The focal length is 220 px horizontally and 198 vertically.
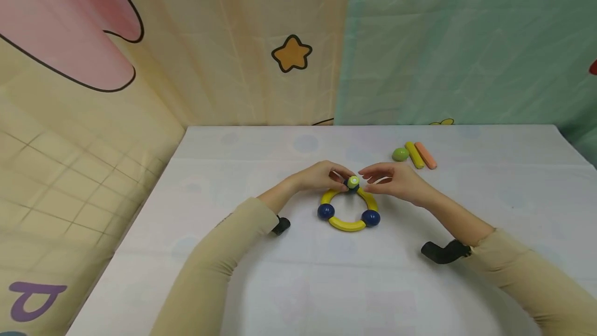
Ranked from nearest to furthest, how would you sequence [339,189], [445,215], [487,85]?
[445,215] → [339,189] → [487,85]

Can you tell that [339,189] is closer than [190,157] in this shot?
Yes

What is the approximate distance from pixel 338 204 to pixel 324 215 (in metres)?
0.047

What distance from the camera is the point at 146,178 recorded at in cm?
54.0

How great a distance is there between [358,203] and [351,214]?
3.4 cm

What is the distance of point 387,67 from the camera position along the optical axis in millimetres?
466

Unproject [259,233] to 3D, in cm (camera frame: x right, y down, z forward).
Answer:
(-6.4, 11.2, 33.8)

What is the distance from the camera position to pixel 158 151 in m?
0.560

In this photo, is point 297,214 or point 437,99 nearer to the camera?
point 297,214

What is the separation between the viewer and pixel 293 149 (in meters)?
0.570

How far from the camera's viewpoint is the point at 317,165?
42.7cm

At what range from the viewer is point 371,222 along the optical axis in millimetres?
417

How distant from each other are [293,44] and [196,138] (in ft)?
1.245

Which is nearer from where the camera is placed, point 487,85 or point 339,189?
point 339,189

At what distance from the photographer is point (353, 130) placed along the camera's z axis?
1.984 feet

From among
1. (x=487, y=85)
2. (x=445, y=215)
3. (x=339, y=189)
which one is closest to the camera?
(x=445, y=215)

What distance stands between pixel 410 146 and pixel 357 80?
0.222 meters

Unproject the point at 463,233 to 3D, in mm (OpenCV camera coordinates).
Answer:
(231, 103, 308)

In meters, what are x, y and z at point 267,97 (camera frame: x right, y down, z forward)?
(-0.084, -0.203, 0.557)

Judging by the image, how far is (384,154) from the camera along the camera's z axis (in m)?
0.531

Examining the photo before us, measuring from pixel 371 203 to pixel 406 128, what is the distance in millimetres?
293

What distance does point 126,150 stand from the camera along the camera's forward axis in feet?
1.609

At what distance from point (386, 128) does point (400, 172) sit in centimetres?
27.8
